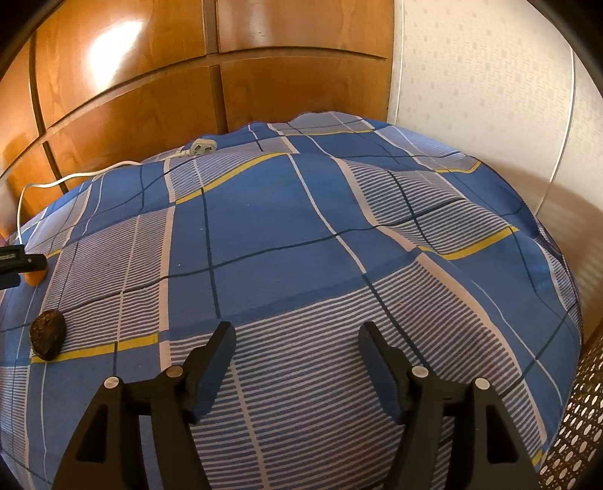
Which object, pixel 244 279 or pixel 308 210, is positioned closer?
pixel 244 279

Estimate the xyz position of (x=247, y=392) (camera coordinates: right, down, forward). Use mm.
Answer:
(-23, 62, 97)

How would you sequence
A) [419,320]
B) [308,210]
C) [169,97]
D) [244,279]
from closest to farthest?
[419,320], [244,279], [308,210], [169,97]

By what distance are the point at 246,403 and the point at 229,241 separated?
0.384 feet

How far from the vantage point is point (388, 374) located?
0.238 feet

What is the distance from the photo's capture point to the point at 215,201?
0.207m

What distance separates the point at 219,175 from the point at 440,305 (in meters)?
0.219

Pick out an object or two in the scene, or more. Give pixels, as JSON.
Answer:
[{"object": "orange", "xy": [35, 278]}]

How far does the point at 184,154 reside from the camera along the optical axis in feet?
0.902

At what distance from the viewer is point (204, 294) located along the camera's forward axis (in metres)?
0.137

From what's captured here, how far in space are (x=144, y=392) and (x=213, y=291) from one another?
8.3 cm

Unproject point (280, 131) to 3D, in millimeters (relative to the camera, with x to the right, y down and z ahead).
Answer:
(-26, -221, 342)

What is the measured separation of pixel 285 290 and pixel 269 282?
12 millimetres

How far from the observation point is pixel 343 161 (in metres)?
0.194

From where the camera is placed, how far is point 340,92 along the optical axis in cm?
38.3

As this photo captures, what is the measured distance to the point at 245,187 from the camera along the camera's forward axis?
20.5cm

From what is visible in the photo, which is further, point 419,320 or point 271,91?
point 271,91

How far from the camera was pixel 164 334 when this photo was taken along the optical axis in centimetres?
11.7
